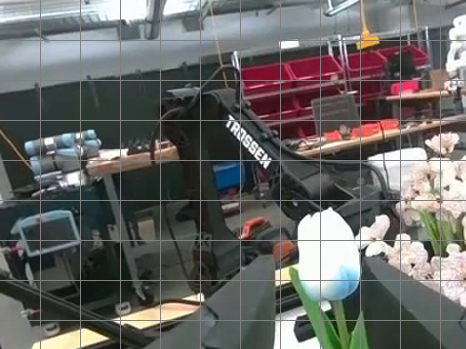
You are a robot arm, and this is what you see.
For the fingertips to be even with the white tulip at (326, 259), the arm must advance 8.4 centimetres.
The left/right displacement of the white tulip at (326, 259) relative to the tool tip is 1.2 centimetres to the right.
